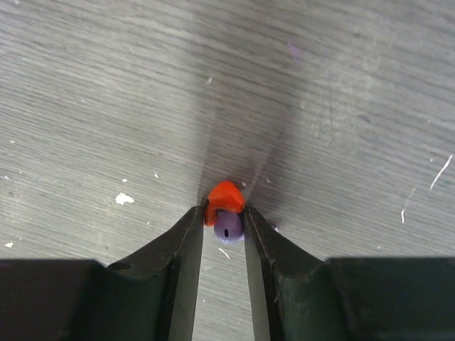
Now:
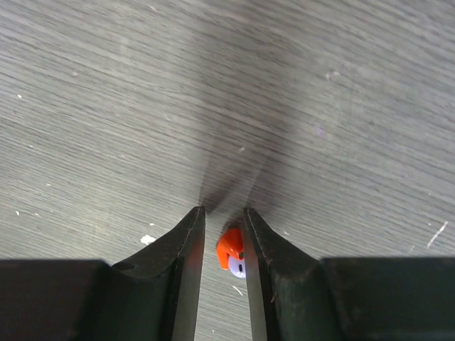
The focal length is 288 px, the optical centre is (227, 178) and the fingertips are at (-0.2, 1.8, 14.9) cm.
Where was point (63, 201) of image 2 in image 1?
[30, 160]
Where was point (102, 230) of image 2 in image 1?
[76, 192]
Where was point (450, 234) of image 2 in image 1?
out of view
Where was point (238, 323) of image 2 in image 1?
[228, 290]
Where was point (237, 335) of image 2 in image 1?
[229, 304]
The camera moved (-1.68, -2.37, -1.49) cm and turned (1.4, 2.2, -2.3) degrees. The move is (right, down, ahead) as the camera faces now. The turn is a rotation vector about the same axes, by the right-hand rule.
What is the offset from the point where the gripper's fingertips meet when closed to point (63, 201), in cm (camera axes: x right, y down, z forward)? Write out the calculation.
In image 1: (30, 160)
Lens distortion: small
Corrected for the turn = (30, 160) rotated by (-1.4, -2.2, 2.3) degrees = (14, 158)
Disparity in x = 14 - 63 = -49 px
Pixels from centre = 14 - 227 = -213 px
Depth = (focal length * move right - pixels from centre * move ahead) / disparity = (288 * (-1.68) - (-213) * (-1.49)) / (-49) = (-483.84 - 317.37) / (-49) = -801.21 / (-49) = 16.4 cm
Right of the camera = (x - centre x) * depth / focal length = (63 - 227) * 16.4 / 288 = -9.3 cm
Down from the camera = (y - centre y) * depth / focal length = (201 - 178) * 16.4 / 288 = 1.3 cm
From the fingertips = (right, down, depth) - fingertips = (-9.3, 1.3, 16.4) - (-0.2, 1.8, 14.9) = (-9.1, -0.5, 1.5) cm
Between the fingers? no
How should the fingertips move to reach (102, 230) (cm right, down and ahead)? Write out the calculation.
In image 1: (76, 192)
Lens distortion: small
Corrected for the turn = (76, 192) rotated by (-1.4, -2.2, 2.3) degrees = (61, 193)
Disparity in x = 61 - 102 = -41 px
Pixels from centre = 61 - 227 = -166 px
Depth = (focal length * move right - pixels from centre * move ahead) / disparity = (288 * (-1.68) - (-166) * (-1.49)) / (-41) = (-483.84 - 247.34) / (-41) = -731.18 / (-41) = 17.8 cm
Right of the camera = (x - centre x) * depth / focal length = (102 - 227) * 17.8 / 288 = -7.7 cm
Down from the camera = (y - centre y) * depth / focal length = (230 - 178) * 17.8 / 288 = 3.2 cm
From the fingertips = (right, down, depth) - fingertips = (-7.7, 3.2, 17.8) - (-0.2, 1.8, 14.9) = (-7.5, 1.4, 2.9) cm
Between the fingers? no
